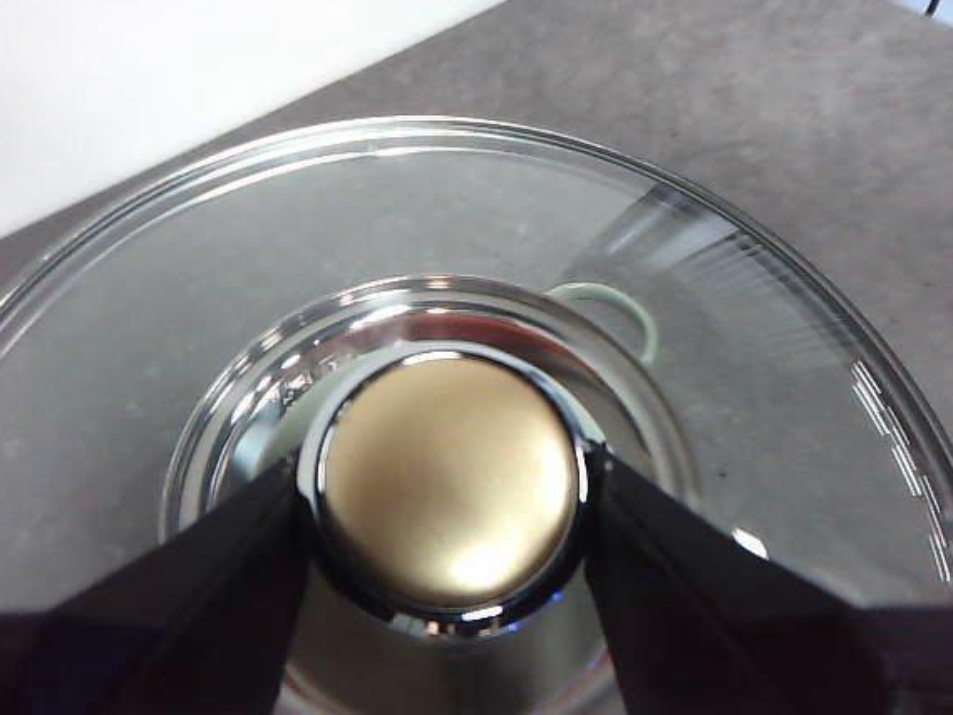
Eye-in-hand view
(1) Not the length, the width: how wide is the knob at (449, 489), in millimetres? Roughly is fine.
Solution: ~43 millimeters.
